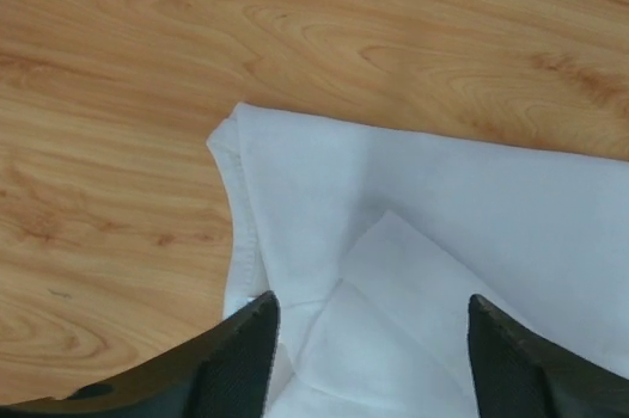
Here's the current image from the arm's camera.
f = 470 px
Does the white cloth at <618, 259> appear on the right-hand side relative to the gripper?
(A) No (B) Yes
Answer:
(B) Yes
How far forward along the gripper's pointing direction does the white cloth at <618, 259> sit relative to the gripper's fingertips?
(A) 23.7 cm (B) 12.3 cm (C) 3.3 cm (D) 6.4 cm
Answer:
(D) 6.4 cm
